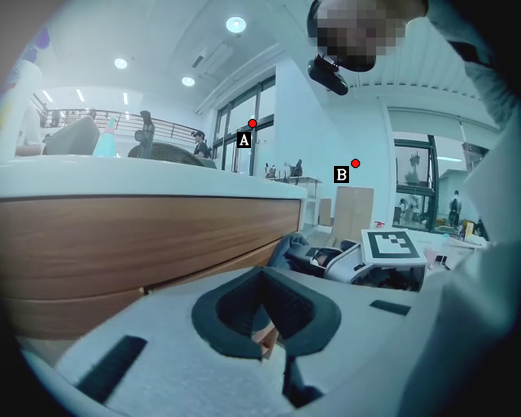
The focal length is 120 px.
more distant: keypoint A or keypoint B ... keypoint A
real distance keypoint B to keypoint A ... 3.20 meters
